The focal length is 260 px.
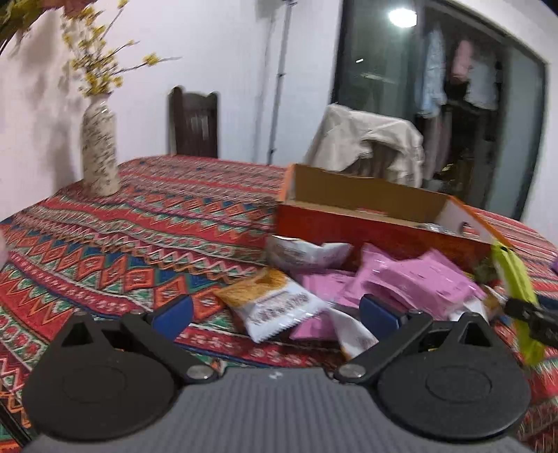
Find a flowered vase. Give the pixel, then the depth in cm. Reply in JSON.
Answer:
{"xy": [99, 153], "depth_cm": 36.5}

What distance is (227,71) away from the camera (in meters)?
1.132

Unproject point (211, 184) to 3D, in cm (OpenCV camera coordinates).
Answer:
(-13.3, -9.8, 52.0)

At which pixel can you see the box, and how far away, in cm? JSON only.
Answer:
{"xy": [366, 227], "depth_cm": 25.0}

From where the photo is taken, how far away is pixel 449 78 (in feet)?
6.579

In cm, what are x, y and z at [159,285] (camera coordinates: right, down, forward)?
(-11.0, 5.1, 22.7)

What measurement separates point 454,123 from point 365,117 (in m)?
2.759

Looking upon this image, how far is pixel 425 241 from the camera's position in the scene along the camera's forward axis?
0.812 feet

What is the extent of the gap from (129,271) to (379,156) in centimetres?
120.9

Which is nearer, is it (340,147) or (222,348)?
(222,348)

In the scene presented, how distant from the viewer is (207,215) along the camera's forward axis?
37.9 centimetres

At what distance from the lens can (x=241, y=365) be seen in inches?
6.42

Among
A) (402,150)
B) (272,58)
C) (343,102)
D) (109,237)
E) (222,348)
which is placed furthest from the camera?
(343,102)

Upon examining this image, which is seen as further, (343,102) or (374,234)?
(343,102)

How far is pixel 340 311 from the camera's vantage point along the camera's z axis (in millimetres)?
180

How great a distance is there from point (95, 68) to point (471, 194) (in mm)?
4184

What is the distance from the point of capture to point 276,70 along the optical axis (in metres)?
1.571

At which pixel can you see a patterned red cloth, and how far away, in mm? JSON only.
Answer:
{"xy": [140, 244], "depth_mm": 279}

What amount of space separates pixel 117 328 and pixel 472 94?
3.404 m

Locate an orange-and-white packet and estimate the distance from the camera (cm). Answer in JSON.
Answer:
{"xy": [276, 303], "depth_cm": 19.2}

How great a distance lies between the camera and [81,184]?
0.427 meters
